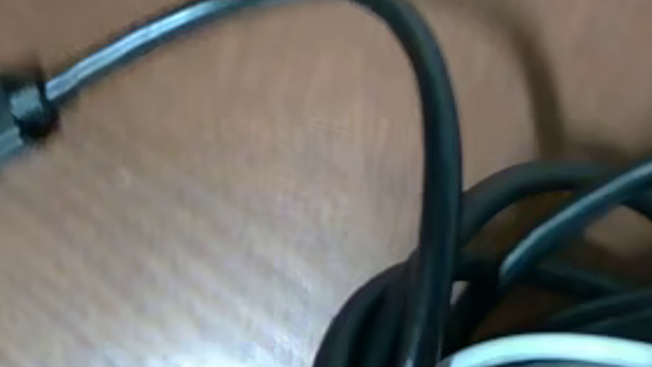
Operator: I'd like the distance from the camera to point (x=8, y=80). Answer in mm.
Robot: 140 mm.
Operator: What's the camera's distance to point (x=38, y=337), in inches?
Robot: 5.3 in.
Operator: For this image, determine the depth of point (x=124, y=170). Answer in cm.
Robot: 13.6 cm.
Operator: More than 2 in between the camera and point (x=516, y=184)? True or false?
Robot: True.
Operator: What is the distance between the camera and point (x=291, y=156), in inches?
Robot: 5.1 in.
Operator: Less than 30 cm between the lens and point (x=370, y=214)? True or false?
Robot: True.
